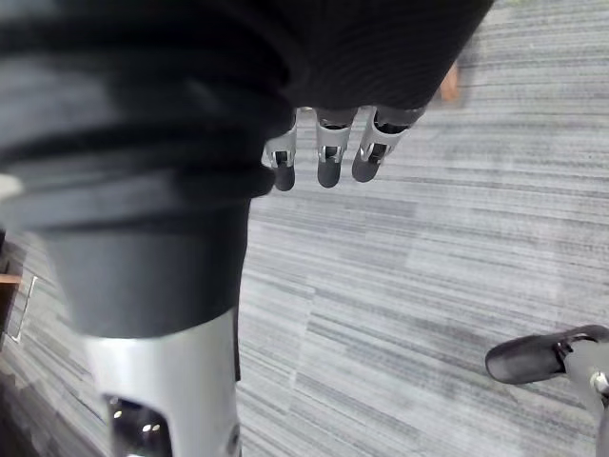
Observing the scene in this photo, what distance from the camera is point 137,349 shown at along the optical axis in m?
0.06

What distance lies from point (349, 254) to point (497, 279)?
0.30m

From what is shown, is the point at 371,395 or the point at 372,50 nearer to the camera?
the point at 372,50

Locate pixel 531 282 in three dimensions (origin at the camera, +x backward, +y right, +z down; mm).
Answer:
(-523, 430, 79)

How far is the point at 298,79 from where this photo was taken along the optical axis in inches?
2.59

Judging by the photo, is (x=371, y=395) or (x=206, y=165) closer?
(x=206, y=165)

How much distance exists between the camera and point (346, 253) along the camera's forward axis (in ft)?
2.29

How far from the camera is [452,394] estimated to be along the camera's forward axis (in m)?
0.54

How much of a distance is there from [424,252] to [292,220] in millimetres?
344

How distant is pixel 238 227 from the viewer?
65 mm

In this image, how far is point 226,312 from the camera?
67 millimetres

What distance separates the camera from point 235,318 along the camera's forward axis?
74 millimetres

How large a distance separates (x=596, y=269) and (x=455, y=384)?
1.032 ft

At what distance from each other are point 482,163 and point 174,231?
2.279 ft

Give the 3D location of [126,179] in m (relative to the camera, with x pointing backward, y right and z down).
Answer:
(-0.047, -0.028, -0.010)

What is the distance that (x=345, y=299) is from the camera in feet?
2.23

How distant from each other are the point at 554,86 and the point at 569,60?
0.196 feet

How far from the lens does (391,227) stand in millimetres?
659

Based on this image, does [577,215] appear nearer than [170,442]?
No

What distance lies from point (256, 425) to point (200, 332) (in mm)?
817

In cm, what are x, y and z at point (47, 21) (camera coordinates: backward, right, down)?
(-3.7, -3.3, -2.9)
